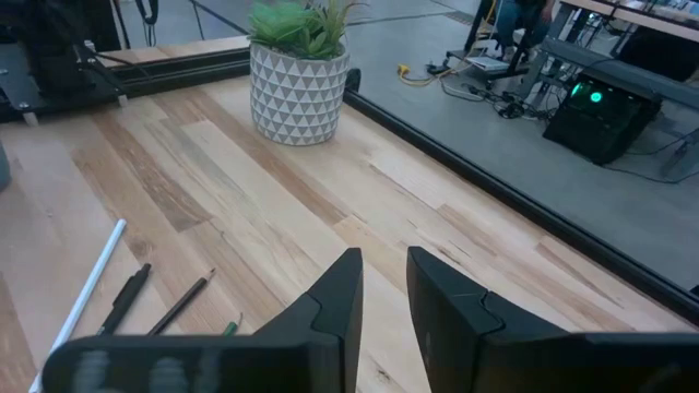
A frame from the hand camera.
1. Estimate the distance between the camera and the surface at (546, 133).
2679 millimeters
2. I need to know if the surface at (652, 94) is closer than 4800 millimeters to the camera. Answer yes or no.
Yes
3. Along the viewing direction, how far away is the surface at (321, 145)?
528 millimeters
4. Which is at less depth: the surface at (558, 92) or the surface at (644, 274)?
The surface at (644, 274)
